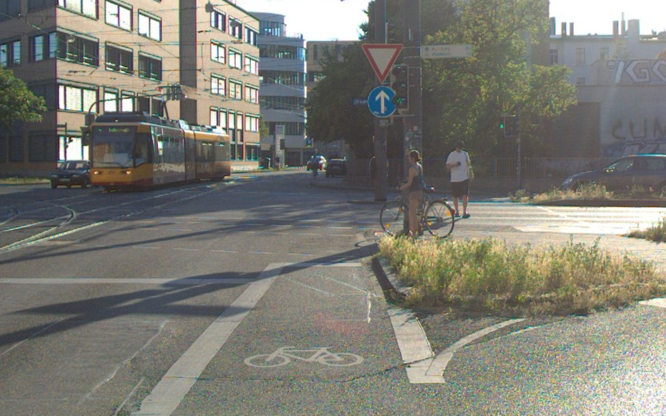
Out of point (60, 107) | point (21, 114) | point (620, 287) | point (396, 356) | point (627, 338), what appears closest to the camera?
point (396, 356)

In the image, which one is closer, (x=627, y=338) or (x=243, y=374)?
(x=243, y=374)

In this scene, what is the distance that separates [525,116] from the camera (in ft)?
155

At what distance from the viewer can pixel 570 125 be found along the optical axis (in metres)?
58.3

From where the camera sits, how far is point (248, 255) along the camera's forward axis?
51.4 feet

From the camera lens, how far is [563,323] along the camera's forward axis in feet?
29.5

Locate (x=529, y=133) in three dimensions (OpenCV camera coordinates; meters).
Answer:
(9.07, -3.27, 46.47)

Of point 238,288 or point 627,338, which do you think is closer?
point 627,338

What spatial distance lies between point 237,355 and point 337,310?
7.72 feet

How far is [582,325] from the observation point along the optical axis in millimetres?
8944

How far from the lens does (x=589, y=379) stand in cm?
656

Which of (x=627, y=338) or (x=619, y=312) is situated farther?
(x=619, y=312)

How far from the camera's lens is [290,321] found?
9.13 meters

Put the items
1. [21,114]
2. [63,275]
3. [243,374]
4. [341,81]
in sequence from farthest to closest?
[21,114]
[341,81]
[63,275]
[243,374]

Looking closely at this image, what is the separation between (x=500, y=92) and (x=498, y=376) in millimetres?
41074

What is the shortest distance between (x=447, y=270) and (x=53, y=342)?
415 cm

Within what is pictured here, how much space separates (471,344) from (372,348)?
83 centimetres

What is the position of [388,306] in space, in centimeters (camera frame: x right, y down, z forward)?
(54, 91, 997)

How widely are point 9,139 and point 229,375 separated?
79.7m

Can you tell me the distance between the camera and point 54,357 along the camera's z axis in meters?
7.67

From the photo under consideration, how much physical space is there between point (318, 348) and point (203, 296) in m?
3.27

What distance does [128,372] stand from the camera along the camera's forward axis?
7.15 m

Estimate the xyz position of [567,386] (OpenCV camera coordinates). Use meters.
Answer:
(1.48, 1.08, 6.37)
